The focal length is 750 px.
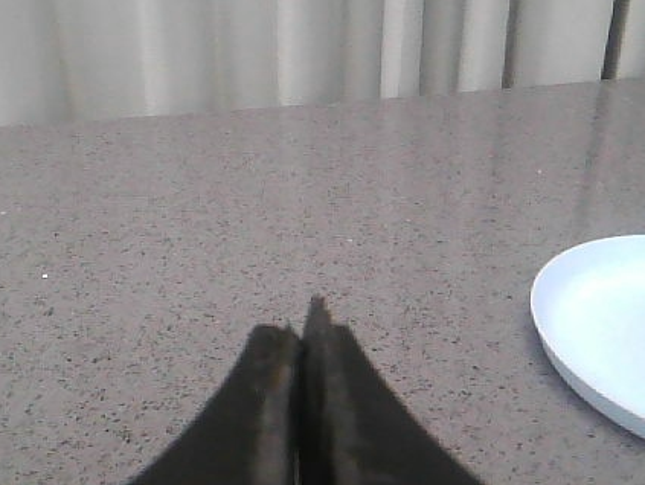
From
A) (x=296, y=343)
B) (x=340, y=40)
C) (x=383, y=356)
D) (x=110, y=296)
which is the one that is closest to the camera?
(x=296, y=343)

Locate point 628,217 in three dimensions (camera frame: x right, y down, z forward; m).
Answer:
(0.221, -0.018, 0.547)

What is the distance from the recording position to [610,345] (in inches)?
16.14

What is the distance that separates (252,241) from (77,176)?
0.188 meters

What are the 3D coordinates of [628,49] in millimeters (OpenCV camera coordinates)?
(330, -208, 810)

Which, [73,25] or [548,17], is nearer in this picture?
[73,25]

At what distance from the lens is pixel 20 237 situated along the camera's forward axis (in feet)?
1.709

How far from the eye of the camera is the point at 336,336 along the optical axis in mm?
114

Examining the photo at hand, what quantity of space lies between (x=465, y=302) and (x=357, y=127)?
0.984 feet

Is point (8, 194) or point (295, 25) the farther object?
point (295, 25)

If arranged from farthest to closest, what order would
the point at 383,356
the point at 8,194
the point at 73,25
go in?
1. the point at 73,25
2. the point at 8,194
3. the point at 383,356

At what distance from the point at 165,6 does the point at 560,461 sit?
0.532 meters

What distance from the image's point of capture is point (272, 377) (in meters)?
0.101

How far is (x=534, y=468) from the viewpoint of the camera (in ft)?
1.112

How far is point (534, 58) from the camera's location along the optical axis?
801 millimetres

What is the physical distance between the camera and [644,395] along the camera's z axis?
37.6 cm

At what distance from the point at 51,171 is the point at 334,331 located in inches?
21.92

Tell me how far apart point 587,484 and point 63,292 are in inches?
12.23

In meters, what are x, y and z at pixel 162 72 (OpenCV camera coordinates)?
(-0.155, -0.164, 0.713)

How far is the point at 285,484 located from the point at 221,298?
1.250 feet

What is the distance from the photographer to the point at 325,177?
0.604 m

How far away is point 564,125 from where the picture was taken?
704 millimetres
